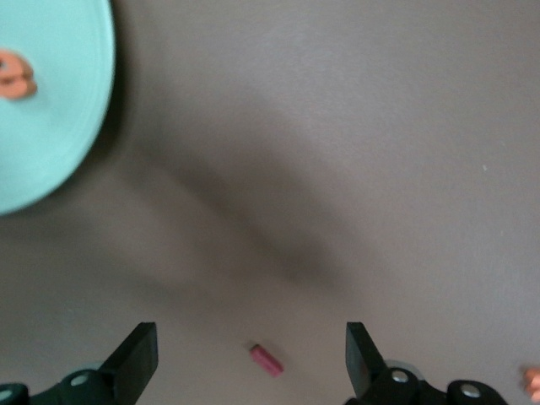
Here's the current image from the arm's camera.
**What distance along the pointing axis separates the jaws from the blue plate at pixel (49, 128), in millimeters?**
35 millimeters

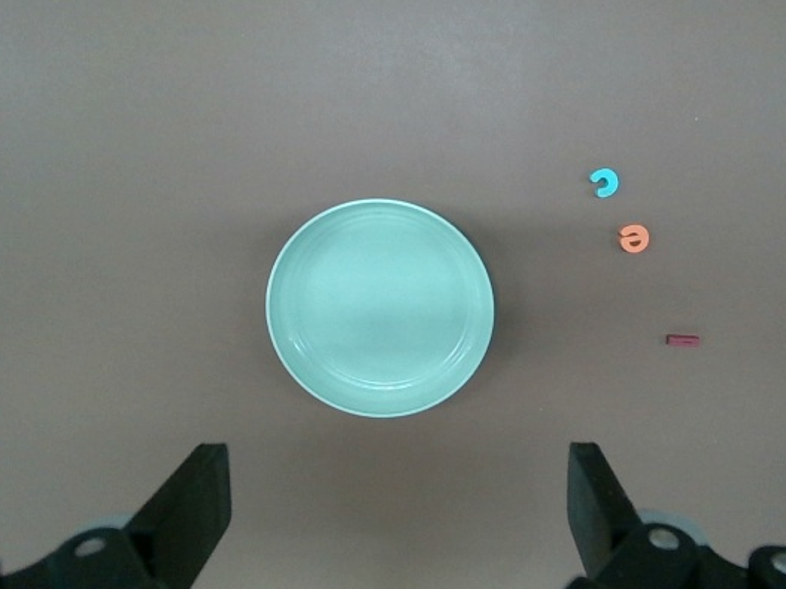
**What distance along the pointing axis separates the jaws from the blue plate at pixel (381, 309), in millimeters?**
357 millimeters

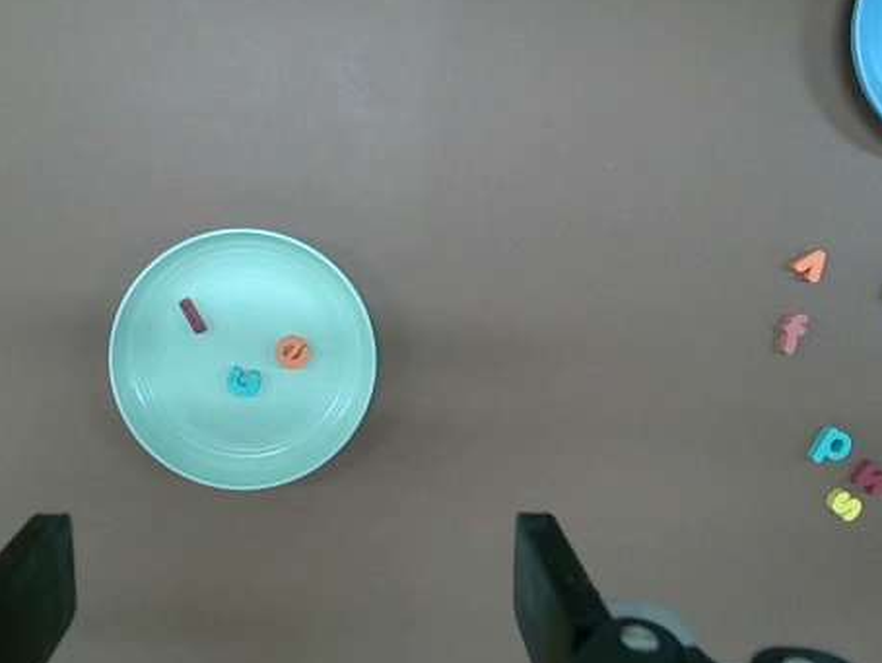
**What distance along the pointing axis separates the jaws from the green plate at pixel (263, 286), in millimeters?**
413 millimeters

